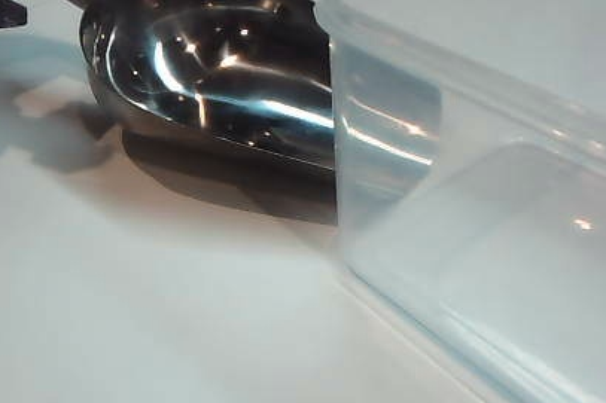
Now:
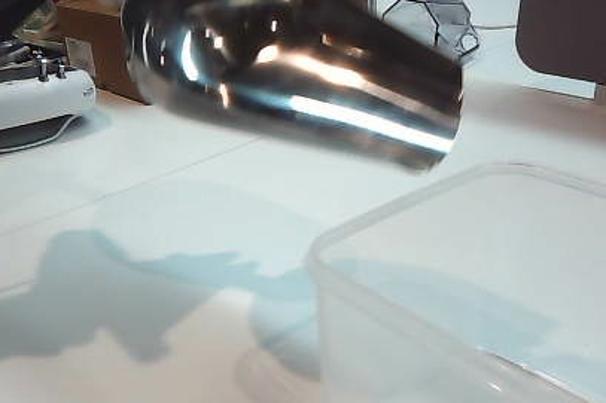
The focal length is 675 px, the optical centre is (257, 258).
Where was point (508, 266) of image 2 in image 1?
[570, 33]
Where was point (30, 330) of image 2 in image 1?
[4, 135]
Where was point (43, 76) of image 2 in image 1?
out of view
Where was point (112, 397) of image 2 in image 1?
[99, 204]
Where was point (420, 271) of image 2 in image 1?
[464, 35]
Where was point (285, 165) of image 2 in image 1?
out of view
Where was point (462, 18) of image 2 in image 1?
out of view
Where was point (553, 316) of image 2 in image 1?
out of view
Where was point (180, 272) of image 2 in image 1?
hidden
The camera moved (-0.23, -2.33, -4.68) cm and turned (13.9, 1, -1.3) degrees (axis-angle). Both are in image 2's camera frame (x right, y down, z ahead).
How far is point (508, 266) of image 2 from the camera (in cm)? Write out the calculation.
Match in image 1: (570, 33)
Lens distortion: small
Without the rotation = (570, 33) rotated by (-13.9, -1, 1.3) degrees = (544, 212)
Disparity in y = 212 - 266 = -54 px
Pixels from centre = 212 - 258 = -46 px
Depth = (focal length × move down - pixels from centre × move ahead) / disparity = (675 × (-2.33) - (-46) × (-4.68)) / (-54) = (-1572.75 - 215.28) / (-54) = -1788.03 / (-54) = 33.1 cm
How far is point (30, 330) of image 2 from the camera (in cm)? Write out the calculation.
Match in image 1: (4, 135)
Lens distortion: small
Without the rotation = (4, 135) rotated by (-13.9, -1, 1.3) degrees = (-5, 294)
Disparity in y = 294 - 330 = -36 px
Pixels from centre = 294 - 258 = 36 px
Depth = (focal length × move down - pixels from centre × move ahead) / disparity = (675 × (-2.33) - 36 × (-4.68)) / (-36) = (-1572.75 - (-168.48)) / (-36) = -1404.27 / (-36) = 39.0 cm
